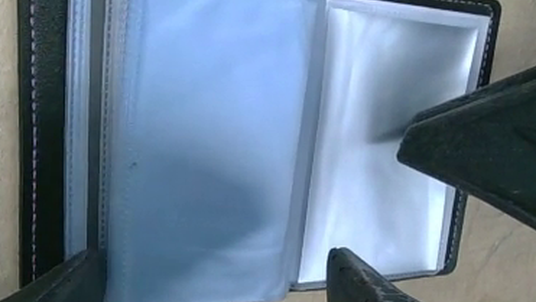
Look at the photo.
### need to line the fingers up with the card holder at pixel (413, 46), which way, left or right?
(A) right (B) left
A

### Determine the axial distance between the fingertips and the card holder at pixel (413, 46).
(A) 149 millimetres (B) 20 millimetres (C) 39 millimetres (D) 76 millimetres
D

